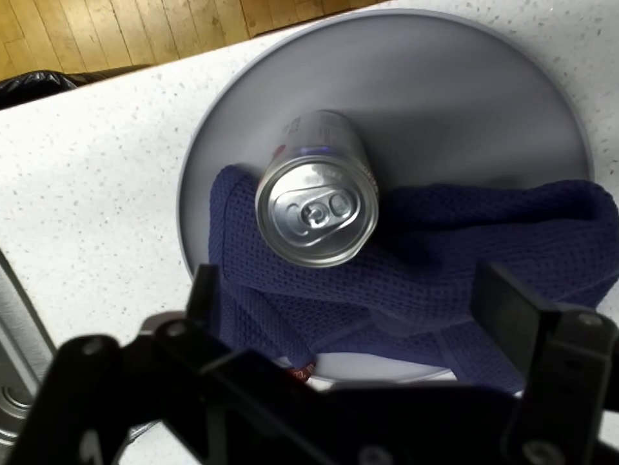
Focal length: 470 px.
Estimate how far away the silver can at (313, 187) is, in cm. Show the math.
Actual span ≈ 5.3 cm
Edge pixels: (268, 167), (377, 216)
Apparent span = √((377 − 268)² + (216 − 167)²) = 120 px
Distance from the camera = focal length × actual span ÷ apparent span = 470 × 5.3 ÷ 120 = 20.8 cm
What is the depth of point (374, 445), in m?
0.070
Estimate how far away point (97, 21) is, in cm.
110.8
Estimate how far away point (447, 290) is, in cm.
23.1
